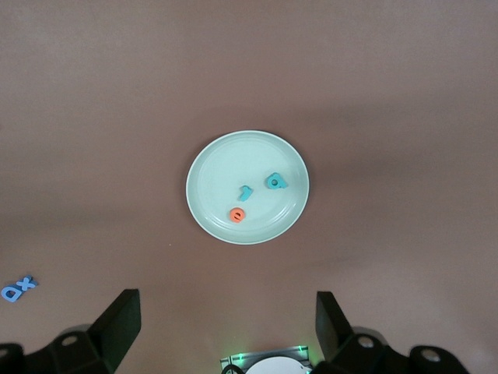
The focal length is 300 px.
| width of the mint-green plate (cm) | 19.7 |
| the mint-green plate range from camera (cm) | 48.5 |
